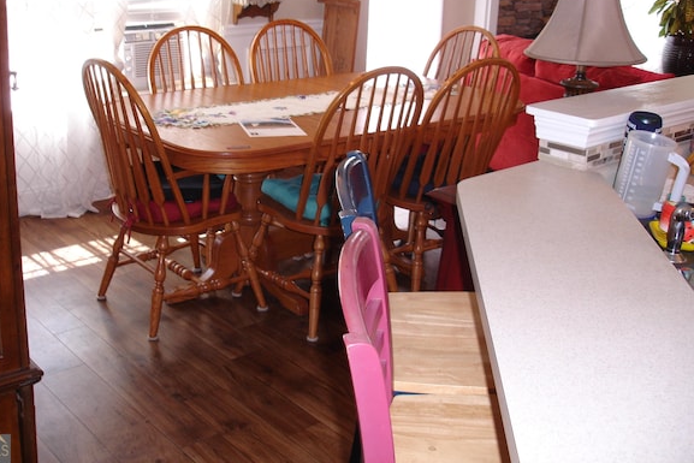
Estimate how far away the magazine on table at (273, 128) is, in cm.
287.1
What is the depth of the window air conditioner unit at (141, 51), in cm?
433.6
